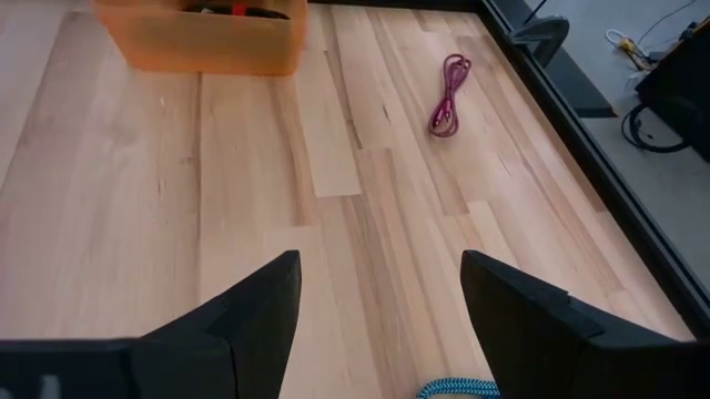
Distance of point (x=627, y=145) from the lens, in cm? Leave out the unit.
180.0
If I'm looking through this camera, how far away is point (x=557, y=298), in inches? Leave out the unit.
2.9
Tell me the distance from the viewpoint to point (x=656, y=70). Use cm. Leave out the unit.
193.6
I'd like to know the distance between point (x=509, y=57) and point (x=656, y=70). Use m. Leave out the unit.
2.114
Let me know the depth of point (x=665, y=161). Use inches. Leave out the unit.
70.3
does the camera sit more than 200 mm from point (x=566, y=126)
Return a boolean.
True
